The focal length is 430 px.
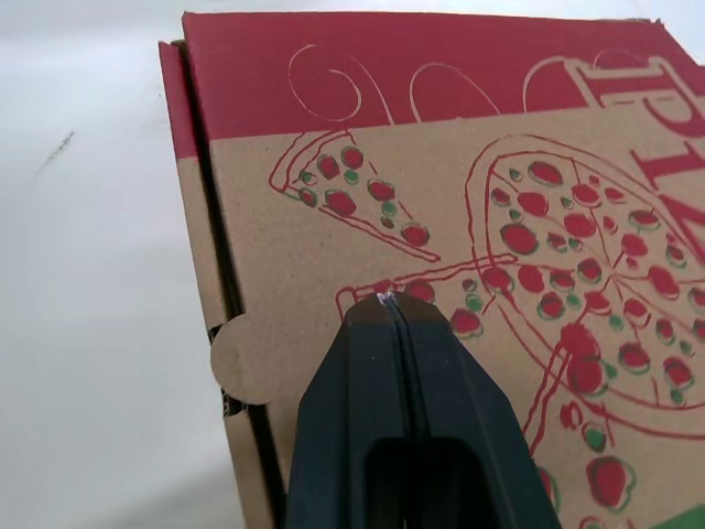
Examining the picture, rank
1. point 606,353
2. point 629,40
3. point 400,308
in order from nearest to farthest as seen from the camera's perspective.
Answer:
point 400,308, point 606,353, point 629,40

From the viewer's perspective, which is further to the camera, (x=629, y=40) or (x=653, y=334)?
(x=629, y=40)

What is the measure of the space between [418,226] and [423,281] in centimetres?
1.6

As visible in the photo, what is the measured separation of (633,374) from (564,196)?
0.055m

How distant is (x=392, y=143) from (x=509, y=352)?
6.8cm

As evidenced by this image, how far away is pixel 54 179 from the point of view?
177mm

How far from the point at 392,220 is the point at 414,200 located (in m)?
0.010

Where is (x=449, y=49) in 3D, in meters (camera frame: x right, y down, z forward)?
(0.034, -0.076, 0.152)

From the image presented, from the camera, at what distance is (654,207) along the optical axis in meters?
0.140

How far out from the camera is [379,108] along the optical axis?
0.440 ft

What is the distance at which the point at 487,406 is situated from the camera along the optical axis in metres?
0.065

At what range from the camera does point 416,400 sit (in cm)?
6.5

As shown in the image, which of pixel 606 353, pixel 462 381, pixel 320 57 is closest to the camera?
pixel 462 381

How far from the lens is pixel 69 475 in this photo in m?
0.135

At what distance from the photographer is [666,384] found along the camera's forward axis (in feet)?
0.366

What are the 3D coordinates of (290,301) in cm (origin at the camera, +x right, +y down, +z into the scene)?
(-1.5, 0.9, 10.2)

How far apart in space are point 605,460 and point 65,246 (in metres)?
0.190

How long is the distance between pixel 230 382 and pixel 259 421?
0.033 feet

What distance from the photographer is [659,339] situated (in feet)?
0.384

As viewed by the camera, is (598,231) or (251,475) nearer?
(251,475)

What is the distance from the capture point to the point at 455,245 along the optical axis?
0.119 meters

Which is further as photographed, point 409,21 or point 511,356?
point 409,21

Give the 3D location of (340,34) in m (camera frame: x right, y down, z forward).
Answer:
(-0.004, -0.076, 0.143)
